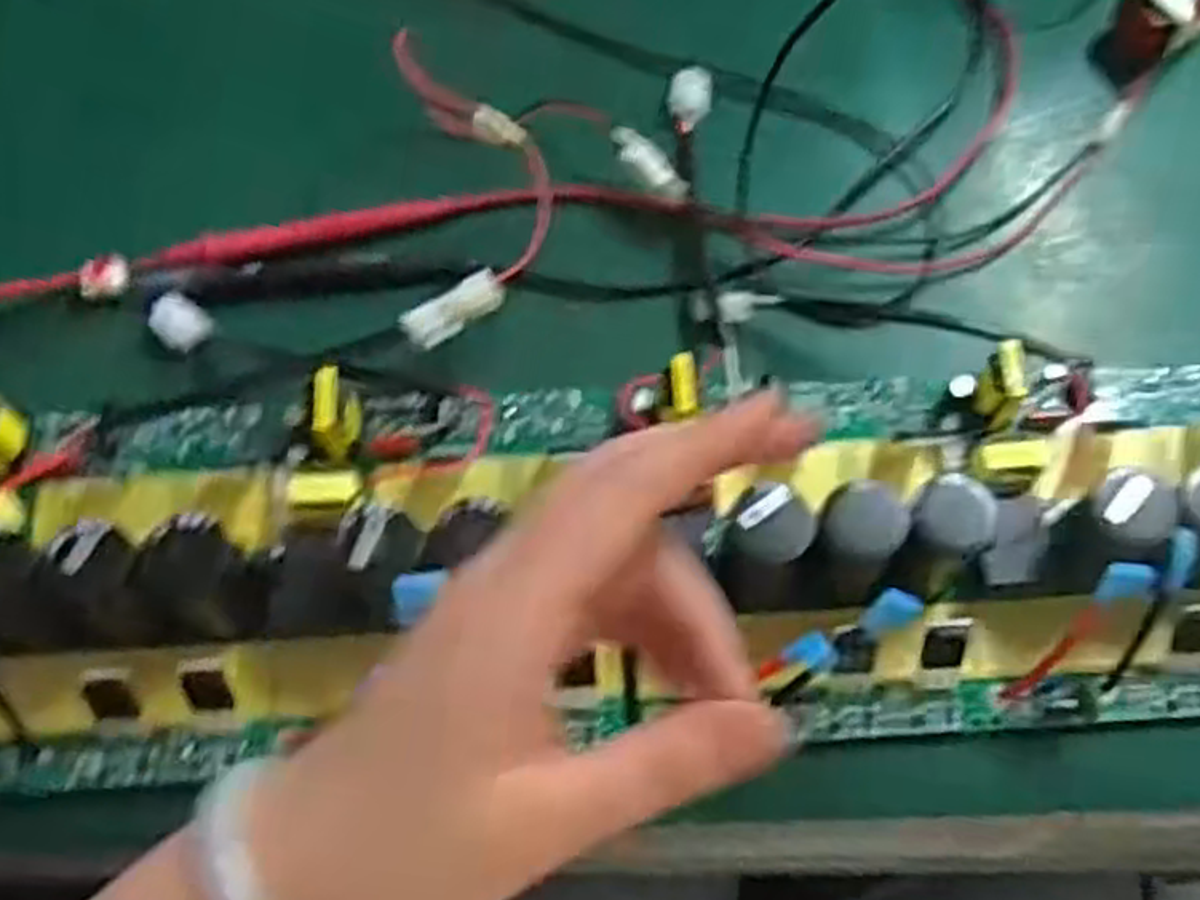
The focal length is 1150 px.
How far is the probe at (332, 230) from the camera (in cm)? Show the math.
Edge pixels: (133, 265), (536, 196)
Physical span ≈ 16.7 cm
Span in pixels = √((536 − 133)² + (265 − 196)²) = 409 px
Distance from the camera = focal length × physical span / span in pixels = 1150 × 16.7 / 409 = 47.0 cm
